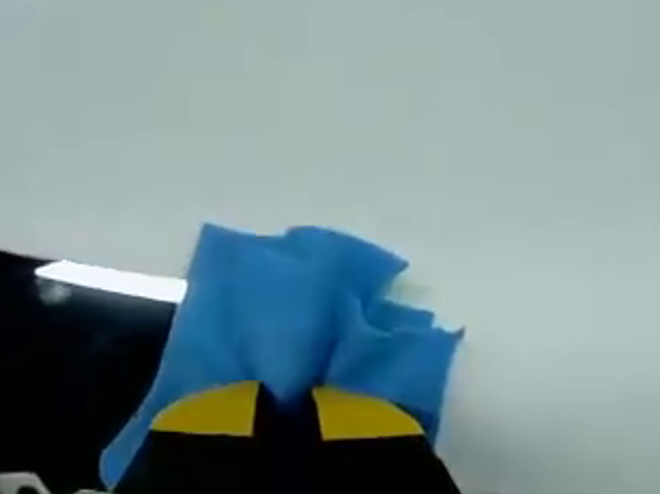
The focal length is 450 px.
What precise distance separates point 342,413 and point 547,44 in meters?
0.165

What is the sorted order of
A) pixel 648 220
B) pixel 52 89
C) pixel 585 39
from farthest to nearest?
1. pixel 52 89
2. pixel 585 39
3. pixel 648 220

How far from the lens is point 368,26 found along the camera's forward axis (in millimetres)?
178

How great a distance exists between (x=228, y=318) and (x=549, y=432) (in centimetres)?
10.8

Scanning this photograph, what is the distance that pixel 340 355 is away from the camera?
0.112 m

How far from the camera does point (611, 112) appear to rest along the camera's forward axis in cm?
15.2

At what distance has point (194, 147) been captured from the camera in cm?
17.3

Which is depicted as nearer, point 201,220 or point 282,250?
point 282,250

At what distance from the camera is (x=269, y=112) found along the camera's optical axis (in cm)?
17.3

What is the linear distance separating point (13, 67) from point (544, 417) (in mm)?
319

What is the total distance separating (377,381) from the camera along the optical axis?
111 millimetres

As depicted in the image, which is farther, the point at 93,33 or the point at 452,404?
the point at 93,33

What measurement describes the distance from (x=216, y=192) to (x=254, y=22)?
3.40 inches

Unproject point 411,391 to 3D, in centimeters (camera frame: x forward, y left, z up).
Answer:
(11.3, -2.2, -3.8)

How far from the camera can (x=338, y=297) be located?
11.5 cm

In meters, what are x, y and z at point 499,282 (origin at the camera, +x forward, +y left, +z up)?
(0.143, -0.056, -0.013)

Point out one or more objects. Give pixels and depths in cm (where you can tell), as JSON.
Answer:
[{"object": "blue cloth", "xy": [293, 314], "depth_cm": 11.3}, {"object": "mirror", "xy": [35, 379]}, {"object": "table", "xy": [411, 3], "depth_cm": 17.9}]

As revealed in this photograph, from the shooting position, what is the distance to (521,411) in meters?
0.130
